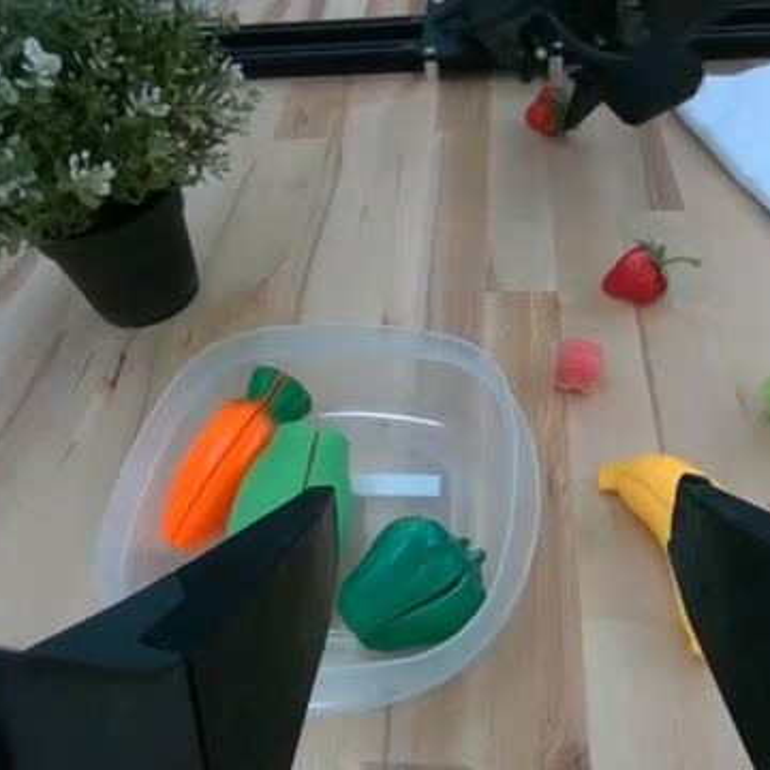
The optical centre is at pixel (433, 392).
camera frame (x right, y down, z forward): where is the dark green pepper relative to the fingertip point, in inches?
(-0.7, 2.2, 5.7)

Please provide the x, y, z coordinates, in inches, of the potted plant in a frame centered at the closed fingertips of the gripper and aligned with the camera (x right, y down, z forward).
(-6.8, -5.6, 7.3)

